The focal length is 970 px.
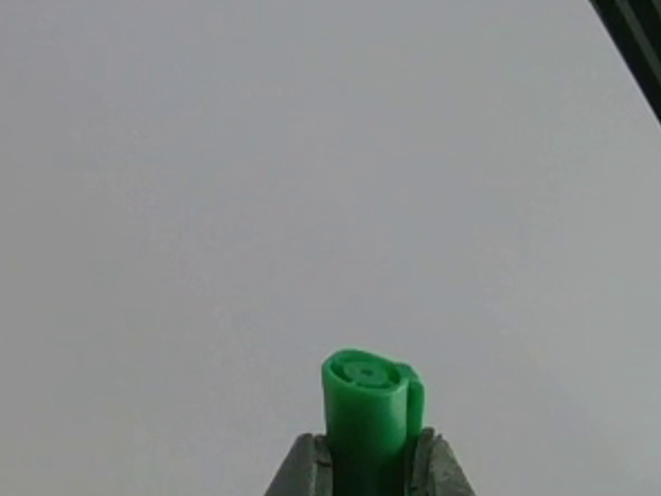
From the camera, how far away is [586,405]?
78.9 cm

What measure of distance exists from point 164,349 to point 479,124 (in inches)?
12.42

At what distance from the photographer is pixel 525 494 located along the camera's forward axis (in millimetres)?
771

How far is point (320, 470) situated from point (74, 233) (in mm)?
654

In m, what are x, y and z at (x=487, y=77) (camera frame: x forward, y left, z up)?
(0.814, -0.132, 0.141)

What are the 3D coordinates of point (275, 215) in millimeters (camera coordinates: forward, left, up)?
(773, 43, 24)

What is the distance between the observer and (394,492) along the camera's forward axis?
0.479ft

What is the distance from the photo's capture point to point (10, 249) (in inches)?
29.16

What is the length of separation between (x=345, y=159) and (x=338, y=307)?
0.391 ft

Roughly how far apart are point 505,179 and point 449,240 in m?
0.071

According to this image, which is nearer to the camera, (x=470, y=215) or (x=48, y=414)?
(x=48, y=414)

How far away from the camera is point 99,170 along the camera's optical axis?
0.758m

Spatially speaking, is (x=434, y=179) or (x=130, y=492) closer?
(x=130, y=492)

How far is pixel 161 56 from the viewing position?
0.777 meters

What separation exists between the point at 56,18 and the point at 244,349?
11.53 inches

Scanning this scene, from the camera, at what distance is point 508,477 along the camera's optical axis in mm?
771

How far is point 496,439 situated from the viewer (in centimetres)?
77.4

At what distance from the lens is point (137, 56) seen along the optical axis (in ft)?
2.539

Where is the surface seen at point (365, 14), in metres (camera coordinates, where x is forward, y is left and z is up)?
(0.806, -0.029, 0.189)

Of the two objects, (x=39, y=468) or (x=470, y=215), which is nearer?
(x=39, y=468)

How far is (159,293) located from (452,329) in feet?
0.769
